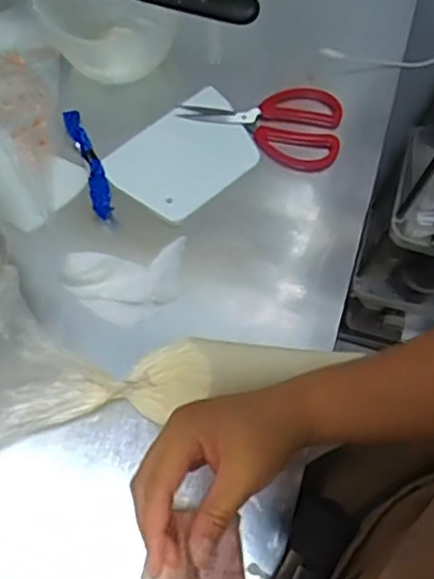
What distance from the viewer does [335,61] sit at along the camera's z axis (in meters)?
0.717

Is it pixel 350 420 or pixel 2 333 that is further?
pixel 2 333

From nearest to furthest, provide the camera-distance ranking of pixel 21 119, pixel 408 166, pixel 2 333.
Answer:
pixel 2 333 → pixel 21 119 → pixel 408 166

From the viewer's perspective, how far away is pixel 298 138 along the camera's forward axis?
67.4 cm

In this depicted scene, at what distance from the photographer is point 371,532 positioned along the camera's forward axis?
15.93 inches

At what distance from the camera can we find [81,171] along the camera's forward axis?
2.155ft

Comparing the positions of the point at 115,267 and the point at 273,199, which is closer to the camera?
the point at 115,267

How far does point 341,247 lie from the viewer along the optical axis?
1.490m

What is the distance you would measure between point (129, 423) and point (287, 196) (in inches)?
34.77

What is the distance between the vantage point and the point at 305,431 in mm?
428

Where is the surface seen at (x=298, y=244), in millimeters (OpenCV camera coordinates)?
(181, -102, 1487)

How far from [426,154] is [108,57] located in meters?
0.515

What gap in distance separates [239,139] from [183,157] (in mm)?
61

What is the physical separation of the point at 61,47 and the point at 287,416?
44.1 centimetres

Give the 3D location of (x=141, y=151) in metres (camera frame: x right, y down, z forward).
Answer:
(-0.076, -0.139, 0.651)

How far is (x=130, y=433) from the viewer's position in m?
0.570

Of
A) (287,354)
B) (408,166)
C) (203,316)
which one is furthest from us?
(203,316)

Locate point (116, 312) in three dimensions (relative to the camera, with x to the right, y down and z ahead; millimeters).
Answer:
(-92, 21, 600)

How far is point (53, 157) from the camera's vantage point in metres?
0.652

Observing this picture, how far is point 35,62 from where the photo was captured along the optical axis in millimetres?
681

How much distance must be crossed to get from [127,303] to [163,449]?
212 millimetres

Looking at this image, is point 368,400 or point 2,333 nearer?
point 368,400

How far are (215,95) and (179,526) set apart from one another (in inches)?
17.66
